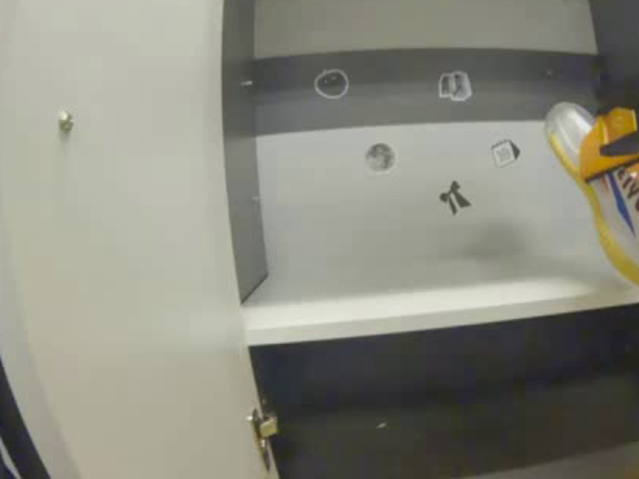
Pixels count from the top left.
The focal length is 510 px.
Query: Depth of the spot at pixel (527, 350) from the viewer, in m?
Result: approximately 0.64 meters
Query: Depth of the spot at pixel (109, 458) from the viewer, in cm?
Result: approximately 17 centimeters
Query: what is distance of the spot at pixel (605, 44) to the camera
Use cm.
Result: approximately 59 centimeters
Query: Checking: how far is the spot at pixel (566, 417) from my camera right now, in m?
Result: approximately 0.49 meters
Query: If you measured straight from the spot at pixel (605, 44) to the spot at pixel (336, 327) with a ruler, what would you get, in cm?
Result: approximately 60 centimeters
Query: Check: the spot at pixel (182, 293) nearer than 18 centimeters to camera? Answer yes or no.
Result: no
